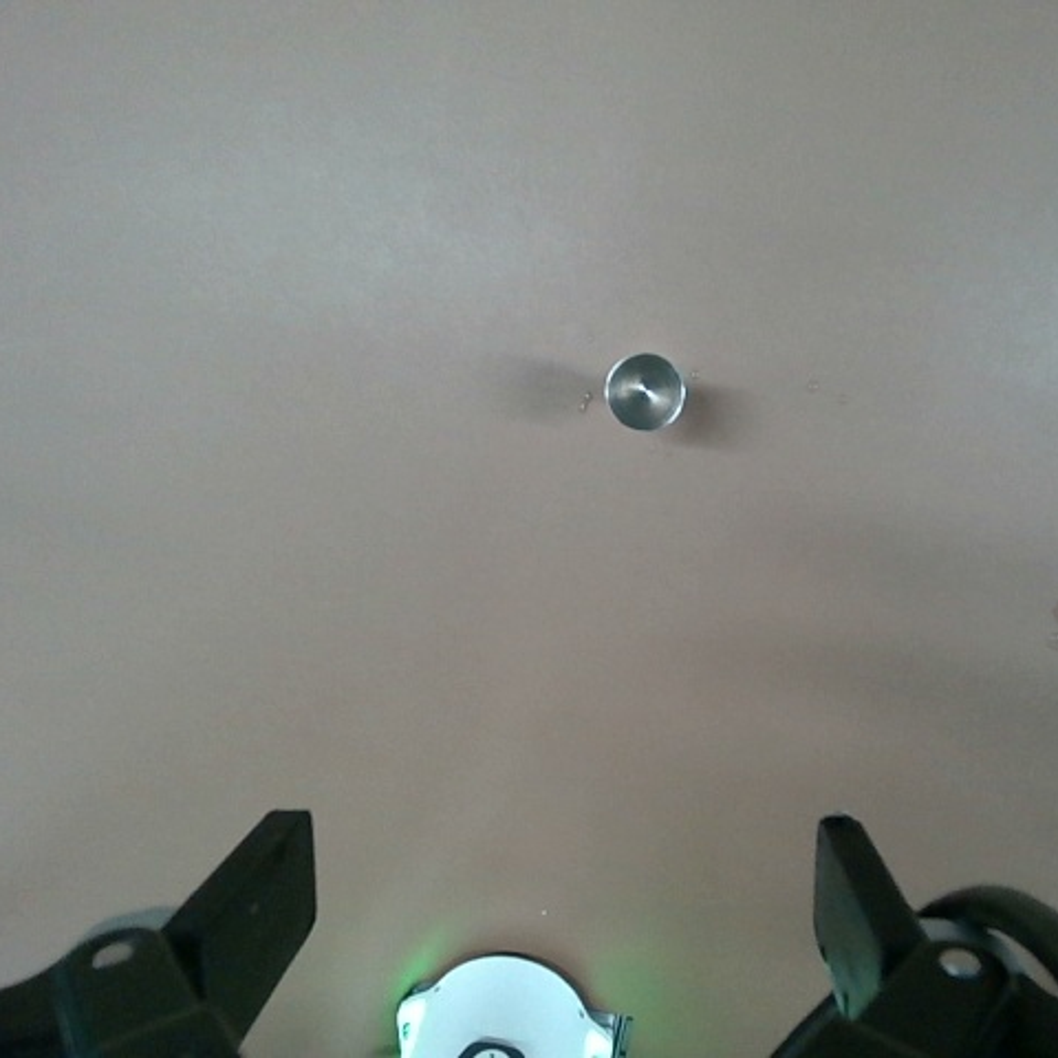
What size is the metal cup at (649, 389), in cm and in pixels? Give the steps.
Actual span ~ 4.8 cm
Edges: (610, 409), (679, 375)
Span in pixels = sqrt((679 - 610)**2 + (409 - 375)**2) = 77 px
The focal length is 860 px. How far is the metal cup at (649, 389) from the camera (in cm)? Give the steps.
Depth = focal length * actual span / span in pixels = 860 * 4.8 / 77 = 53.6 cm
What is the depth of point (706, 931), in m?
0.726
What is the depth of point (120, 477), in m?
0.663
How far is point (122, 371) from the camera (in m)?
0.647
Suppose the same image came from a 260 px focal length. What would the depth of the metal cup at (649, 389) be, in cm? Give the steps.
Depth = focal length * actual span / span in pixels = 260 * 4.8 / 77 = 16.2 cm
